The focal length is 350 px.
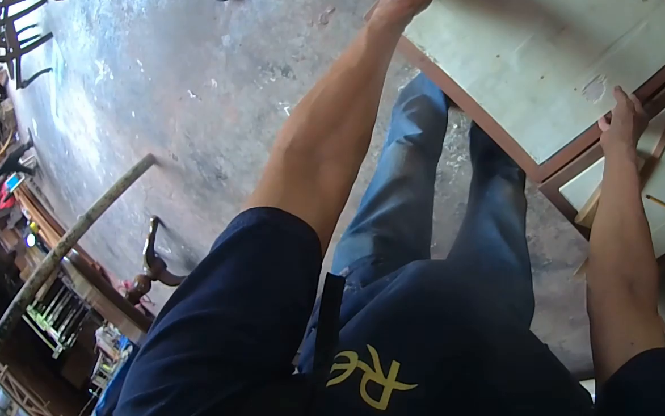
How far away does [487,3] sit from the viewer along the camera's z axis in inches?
17.15

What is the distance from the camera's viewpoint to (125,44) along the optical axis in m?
1.379

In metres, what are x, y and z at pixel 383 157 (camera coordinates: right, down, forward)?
(0.103, -0.102, 0.698)

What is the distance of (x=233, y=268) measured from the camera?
0.217 m

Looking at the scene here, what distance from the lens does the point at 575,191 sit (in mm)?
598

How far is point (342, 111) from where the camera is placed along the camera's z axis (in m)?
0.330

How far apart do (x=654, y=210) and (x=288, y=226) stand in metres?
0.785

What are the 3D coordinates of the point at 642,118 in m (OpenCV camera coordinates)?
(0.476, -0.126, 0.368)

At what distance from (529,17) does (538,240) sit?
1.043 m

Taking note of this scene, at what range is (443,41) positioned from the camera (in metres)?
0.508

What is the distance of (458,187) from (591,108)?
2.407 ft

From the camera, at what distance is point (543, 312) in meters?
1.493

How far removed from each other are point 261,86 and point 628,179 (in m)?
1.189

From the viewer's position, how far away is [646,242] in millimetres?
278

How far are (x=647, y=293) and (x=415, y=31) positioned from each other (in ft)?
1.683

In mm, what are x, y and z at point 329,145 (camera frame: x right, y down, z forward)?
(-3, -58, 321)

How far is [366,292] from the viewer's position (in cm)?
48.9
